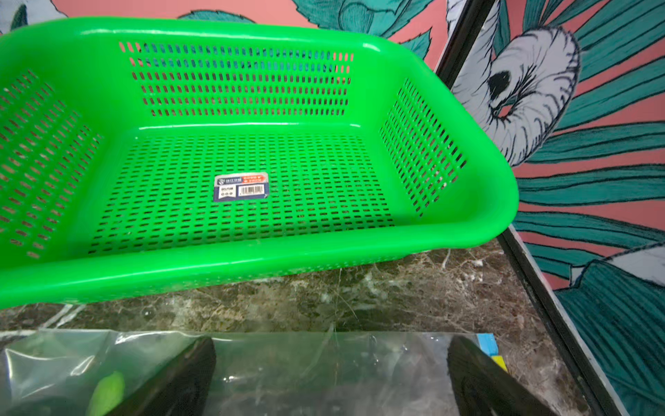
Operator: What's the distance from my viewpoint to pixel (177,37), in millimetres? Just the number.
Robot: 222
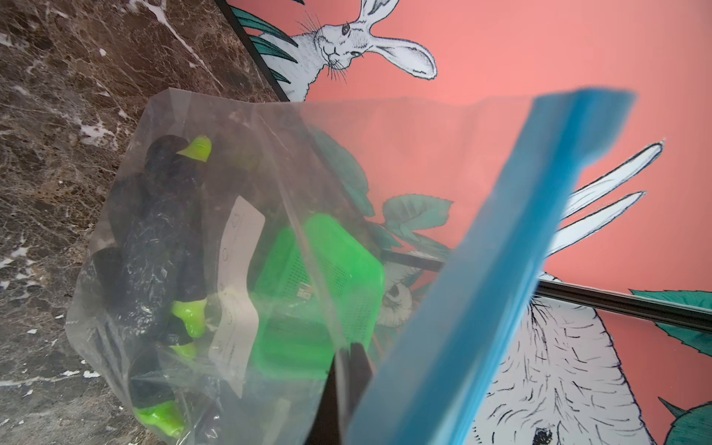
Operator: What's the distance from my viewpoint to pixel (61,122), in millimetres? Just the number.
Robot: 259
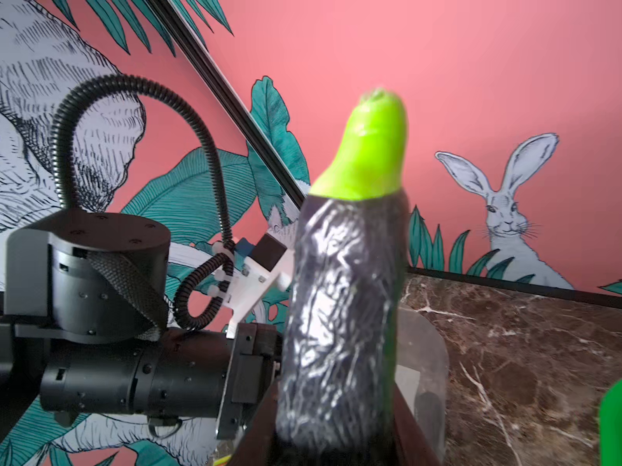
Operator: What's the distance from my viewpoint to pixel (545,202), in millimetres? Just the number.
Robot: 384
